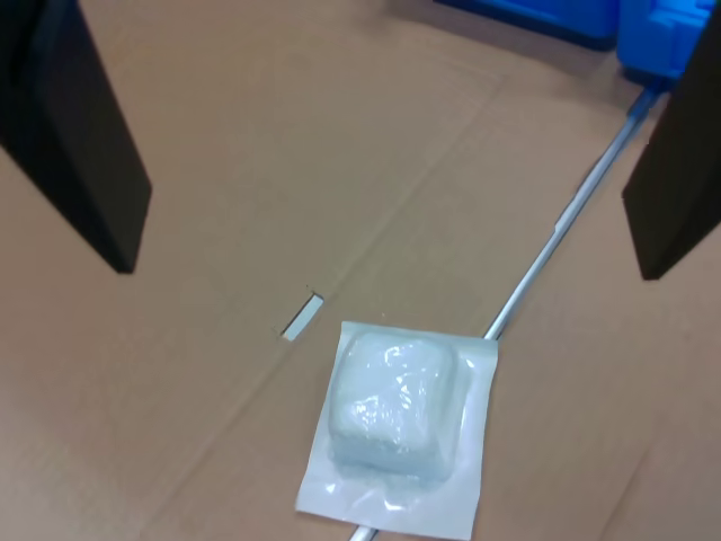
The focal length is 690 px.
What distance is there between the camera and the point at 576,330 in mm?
315

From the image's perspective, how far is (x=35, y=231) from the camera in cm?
40.5

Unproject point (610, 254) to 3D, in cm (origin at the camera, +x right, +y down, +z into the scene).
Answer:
(11.8, -0.7, 33.4)

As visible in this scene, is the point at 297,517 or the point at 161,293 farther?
the point at 161,293

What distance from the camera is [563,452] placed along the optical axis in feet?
0.942

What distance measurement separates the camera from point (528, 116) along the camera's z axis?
39.0 cm

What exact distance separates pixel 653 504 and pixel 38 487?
26.3 centimetres

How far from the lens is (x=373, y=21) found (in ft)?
1.501

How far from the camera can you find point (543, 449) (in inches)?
11.38

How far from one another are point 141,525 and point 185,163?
20.8cm

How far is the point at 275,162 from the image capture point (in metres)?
0.404

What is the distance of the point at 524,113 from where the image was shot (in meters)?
0.392

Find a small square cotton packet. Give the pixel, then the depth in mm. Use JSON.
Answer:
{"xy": [400, 423], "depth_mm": 275}

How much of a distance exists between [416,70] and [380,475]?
249 millimetres

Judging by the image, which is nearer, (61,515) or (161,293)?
(61,515)

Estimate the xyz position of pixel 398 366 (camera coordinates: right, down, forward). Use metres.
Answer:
(0.014, 0.040, 0.286)

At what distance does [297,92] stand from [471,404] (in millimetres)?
232

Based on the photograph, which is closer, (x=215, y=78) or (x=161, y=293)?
(x=161, y=293)
